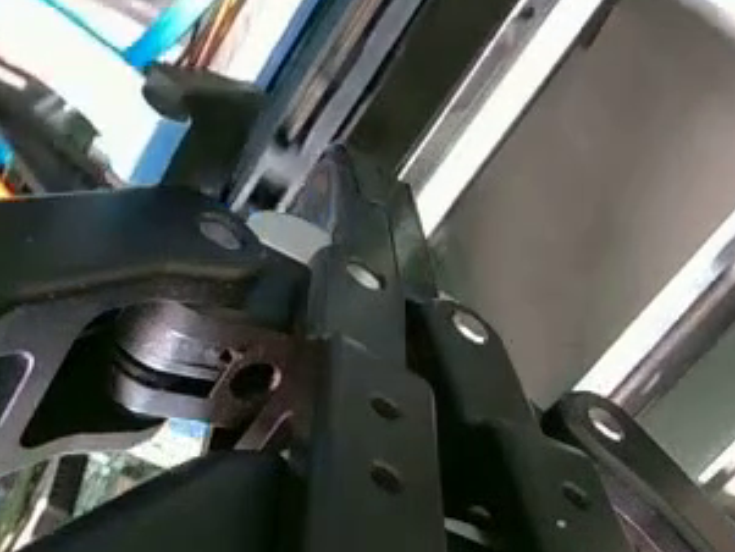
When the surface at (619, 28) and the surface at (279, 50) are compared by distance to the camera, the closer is the surface at (279, 50).
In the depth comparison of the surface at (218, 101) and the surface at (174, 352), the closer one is the surface at (174, 352).
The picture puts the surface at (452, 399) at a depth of eleven centimetres.
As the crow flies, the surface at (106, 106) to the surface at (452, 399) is six centimetres.
